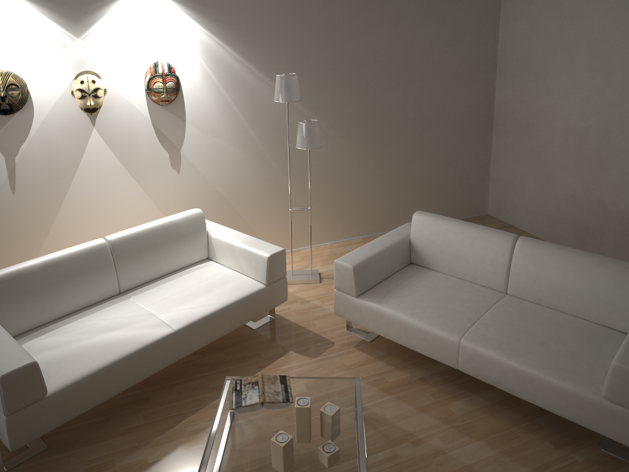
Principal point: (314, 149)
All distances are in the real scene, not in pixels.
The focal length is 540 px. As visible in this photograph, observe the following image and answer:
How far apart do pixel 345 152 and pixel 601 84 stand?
2188 mm

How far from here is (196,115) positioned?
433 cm

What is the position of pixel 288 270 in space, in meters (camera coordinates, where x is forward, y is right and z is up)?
(4.55, -0.22, -1.02)

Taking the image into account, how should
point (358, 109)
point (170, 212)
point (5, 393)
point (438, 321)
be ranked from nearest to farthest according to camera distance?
1. point (5, 393)
2. point (438, 321)
3. point (170, 212)
4. point (358, 109)

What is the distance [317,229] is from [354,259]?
5.30 ft

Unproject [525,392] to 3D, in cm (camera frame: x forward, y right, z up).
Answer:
(267, 105, -120)

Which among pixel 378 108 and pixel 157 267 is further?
pixel 378 108

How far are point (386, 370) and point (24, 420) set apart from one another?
1919 mm

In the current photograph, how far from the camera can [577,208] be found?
4690 millimetres

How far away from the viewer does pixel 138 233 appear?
3511mm

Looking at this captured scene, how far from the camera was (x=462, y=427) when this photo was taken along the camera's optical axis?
9.10 ft

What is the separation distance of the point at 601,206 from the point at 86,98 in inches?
164

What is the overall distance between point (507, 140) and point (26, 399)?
4558 mm

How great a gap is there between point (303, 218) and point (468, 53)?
2.27 metres

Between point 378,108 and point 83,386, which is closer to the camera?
point 83,386

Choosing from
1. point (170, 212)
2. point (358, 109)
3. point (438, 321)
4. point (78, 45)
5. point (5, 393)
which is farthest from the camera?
point (358, 109)

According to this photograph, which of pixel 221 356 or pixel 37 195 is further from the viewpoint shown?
pixel 37 195

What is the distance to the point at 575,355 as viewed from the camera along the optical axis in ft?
8.85

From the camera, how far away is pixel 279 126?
4.63m

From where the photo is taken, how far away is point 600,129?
440 cm

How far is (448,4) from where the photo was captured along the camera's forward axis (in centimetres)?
504

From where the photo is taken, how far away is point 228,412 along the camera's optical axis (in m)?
2.55

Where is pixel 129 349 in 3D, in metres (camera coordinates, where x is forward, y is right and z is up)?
(2.83, -0.97, -1.05)
